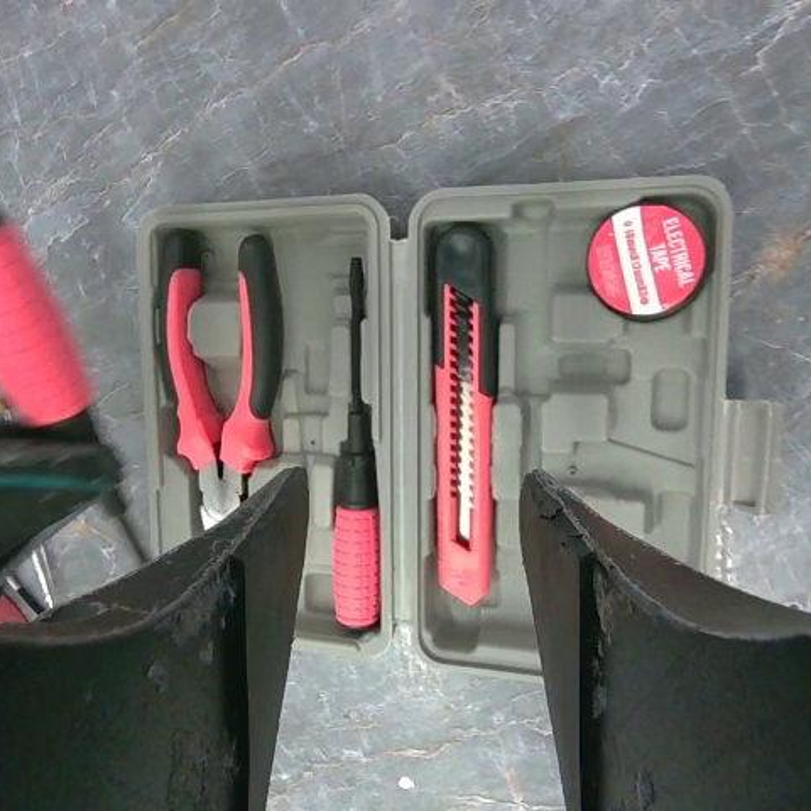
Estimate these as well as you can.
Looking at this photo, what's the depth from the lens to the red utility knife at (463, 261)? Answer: 0.266 metres
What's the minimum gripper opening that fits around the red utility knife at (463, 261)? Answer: 0.022 metres
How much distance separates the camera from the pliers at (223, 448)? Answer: 0.300 metres
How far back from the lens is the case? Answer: 0.264 metres
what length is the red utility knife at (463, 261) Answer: 0.159 metres
